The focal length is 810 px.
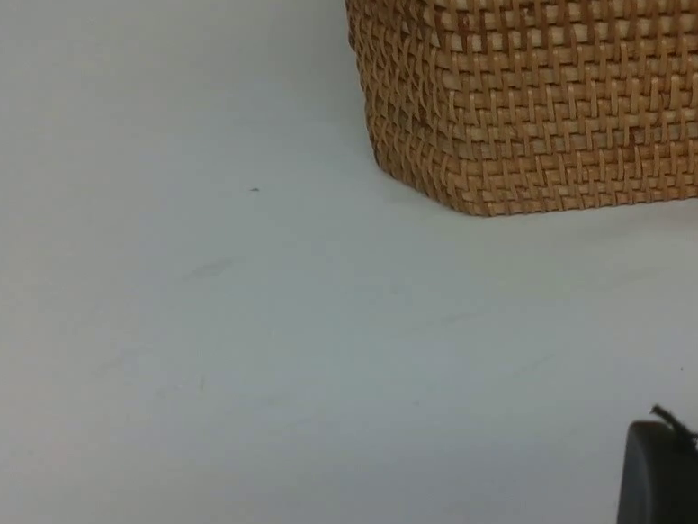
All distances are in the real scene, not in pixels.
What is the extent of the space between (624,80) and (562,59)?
2.4cm

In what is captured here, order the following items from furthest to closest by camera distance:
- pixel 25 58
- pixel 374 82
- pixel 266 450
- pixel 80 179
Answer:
pixel 25 58
pixel 80 179
pixel 374 82
pixel 266 450

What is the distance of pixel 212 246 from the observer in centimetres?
35.0

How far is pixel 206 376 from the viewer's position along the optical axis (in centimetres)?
29.6

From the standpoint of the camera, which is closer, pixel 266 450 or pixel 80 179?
pixel 266 450

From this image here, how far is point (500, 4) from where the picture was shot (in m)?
0.267

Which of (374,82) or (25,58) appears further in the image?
(25,58)

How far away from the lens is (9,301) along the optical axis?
345mm

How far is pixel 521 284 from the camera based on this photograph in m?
0.302

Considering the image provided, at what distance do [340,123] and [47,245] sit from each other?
0.472ft

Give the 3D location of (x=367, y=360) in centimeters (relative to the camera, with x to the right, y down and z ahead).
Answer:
(0.7, 3.5, 28.8)

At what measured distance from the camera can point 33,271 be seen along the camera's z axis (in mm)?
357

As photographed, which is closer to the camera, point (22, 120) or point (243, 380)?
point (243, 380)

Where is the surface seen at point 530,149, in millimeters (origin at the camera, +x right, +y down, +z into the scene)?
(69, -43, 305)

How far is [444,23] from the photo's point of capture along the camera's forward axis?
27.4cm

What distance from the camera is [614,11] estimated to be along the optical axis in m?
0.265

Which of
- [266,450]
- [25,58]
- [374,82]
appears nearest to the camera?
[266,450]

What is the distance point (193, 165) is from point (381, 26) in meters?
0.134

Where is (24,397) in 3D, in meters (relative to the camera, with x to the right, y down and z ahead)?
(-0.115, 0.049, 0.305)

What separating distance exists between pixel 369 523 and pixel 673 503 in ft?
0.546

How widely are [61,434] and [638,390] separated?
0.639 ft

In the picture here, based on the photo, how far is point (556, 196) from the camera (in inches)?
12.60
